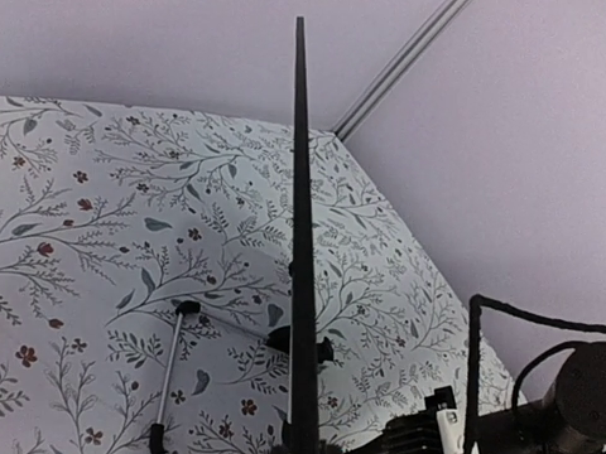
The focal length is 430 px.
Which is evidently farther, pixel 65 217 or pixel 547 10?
pixel 547 10

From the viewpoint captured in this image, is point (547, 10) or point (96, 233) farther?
point (547, 10)

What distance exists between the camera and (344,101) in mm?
898

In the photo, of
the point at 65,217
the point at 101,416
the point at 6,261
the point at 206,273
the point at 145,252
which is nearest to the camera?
the point at 101,416

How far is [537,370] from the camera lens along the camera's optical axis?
750 mm

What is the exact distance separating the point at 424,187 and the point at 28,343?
772 millimetres

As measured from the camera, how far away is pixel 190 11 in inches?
19.82

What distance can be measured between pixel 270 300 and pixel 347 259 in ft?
0.608

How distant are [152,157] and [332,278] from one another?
0.283 meters

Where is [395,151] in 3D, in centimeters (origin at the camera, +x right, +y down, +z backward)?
(19.9, -16.2, -90.4)

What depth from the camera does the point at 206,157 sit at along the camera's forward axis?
0.580 m

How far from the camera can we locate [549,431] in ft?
0.705

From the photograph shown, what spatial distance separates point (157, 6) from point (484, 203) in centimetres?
66.5

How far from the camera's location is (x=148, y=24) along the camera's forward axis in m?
0.482

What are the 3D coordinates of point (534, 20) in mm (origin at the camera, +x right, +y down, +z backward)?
(448, -405, -690)

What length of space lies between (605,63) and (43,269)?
896 millimetres

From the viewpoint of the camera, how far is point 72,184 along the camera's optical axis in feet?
1.322

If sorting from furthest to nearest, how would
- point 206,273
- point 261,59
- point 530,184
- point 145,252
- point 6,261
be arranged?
1. point 530,184
2. point 261,59
3. point 206,273
4. point 145,252
5. point 6,261

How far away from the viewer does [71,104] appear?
1.568 feet

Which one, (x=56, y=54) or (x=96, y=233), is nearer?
(x=96, y=233)

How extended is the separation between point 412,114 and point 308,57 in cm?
27.7

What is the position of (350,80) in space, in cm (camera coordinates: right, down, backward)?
(9.6, -30.0, -84.1)

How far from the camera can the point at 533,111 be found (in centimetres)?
71.6
